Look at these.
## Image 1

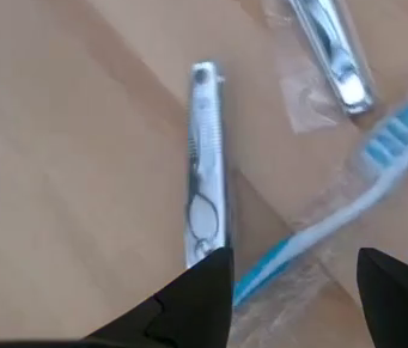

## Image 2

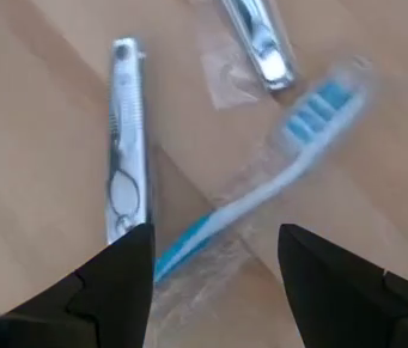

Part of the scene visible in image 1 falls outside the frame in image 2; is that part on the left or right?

left

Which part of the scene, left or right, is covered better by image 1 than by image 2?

left

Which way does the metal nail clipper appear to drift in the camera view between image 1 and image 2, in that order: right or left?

left

